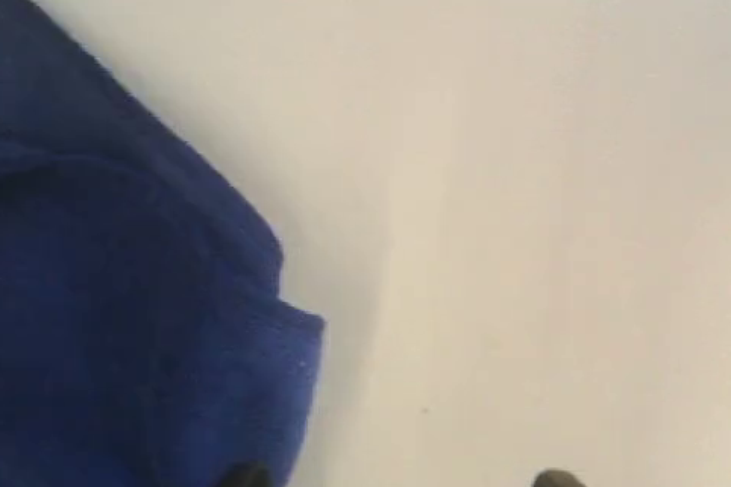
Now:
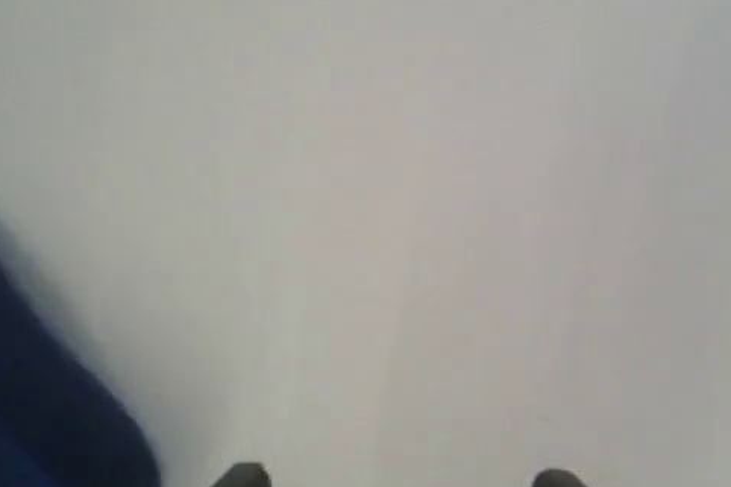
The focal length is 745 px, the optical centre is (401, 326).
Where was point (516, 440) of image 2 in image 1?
[422, 438]
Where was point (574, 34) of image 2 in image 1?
[436, 99]
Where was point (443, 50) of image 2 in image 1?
[328, 122]
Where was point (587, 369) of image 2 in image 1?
[476, 373]
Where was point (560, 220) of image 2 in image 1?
[440, 252]
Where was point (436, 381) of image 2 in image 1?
[349, 395]
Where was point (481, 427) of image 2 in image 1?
[391, 429]
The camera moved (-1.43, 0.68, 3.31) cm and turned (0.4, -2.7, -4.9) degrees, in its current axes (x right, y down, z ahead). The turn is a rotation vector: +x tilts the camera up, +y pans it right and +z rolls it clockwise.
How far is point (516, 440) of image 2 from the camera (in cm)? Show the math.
Same point in image 1: (422, 438)
Lens distortion: small
Corrected for the turn = (422, 438) rotated by (-0.4, 2.7, 4.9) degrees = (447, 446)
Disparity in x = 447 - 516 = -69 px
Pixels from centre = 447 - 401 = 46 px
Depth = (focal length * move right - pixels from centre * move ahead) / disparity = (745 * (-1.43) - 46 * 3.31) / (-69) = (-1065.35 - 152.26) / (-69) = -1217.61 / (-69) = 17.6 cm
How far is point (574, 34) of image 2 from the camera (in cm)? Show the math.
Same point in image 1: (436, 99)
Lens distortion: small
Corrected for the turn = (436, 99) rotated by (-0.4, 2.7, 4.9) degrees = (490, 109)
Disparity in x = 490 - 574 = -84 px
Pixels from centre = 490 - 401 = 89 px
Depth = (focal length * move right - pixels from centre * move ahead) / disparity = (745 * (-1.43) - 89 * 3.31) / (-84) = (-1065.35 - 294.59) / (-84) = -1359.94 / (-84) = 16.2 cm
